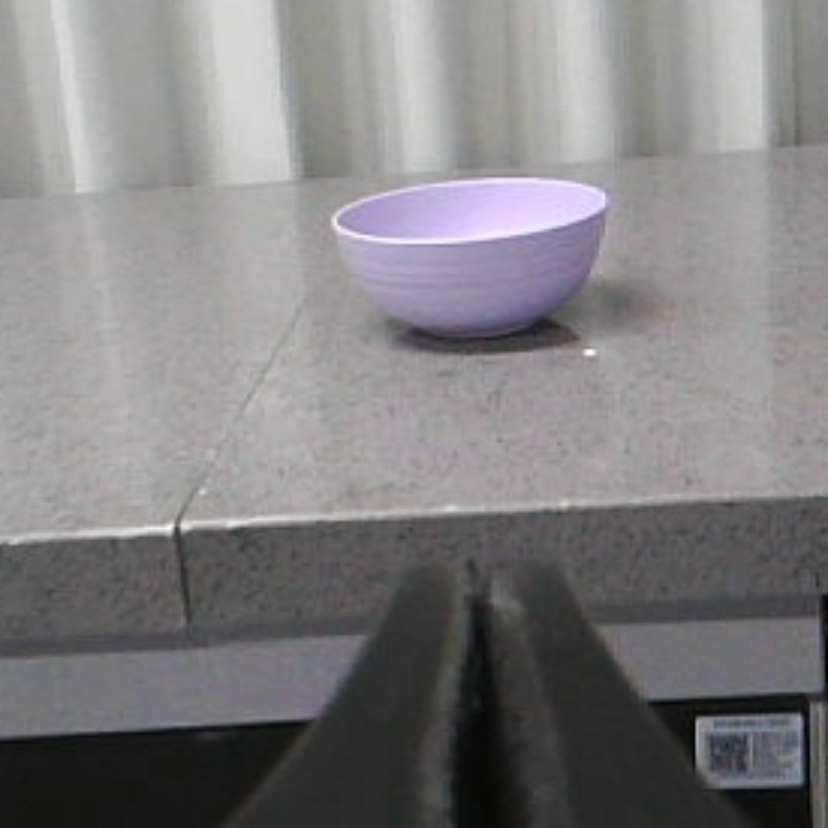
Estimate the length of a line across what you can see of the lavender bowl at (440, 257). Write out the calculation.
Real span: about 11.5 cm
Endpoints: (344, 257), (594, 257)
Apparent span = 594 - 344 = 250 px
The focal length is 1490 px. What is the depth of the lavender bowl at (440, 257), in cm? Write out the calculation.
Distance = focal length * real span / apparent span = 1490 * 11.5 / 250 = 68.5 cm
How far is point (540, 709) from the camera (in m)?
0.092
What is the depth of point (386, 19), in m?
1.119
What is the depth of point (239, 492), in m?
0.543
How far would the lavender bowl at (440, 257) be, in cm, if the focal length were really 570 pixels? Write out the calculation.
Distance = focal length * real span / apparent span = 570 * 11.5 / 250 = 26.2 cm
